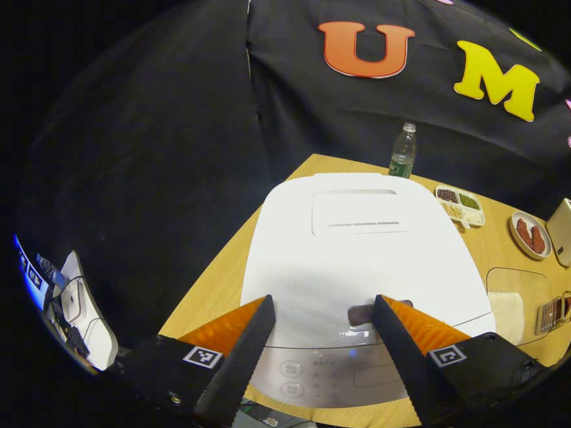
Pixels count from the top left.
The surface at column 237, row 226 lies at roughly 89.4 centimeters from the camera.
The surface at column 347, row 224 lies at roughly 20.6 centimeters from the camera.
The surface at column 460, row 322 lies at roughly 9.8 centimeters from the camera.
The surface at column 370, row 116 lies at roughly 54.6 centimeters from the camera.
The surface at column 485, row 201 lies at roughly 37.5 centimeters from the camera.
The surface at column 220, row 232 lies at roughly 84.8 centimeters from the camera.
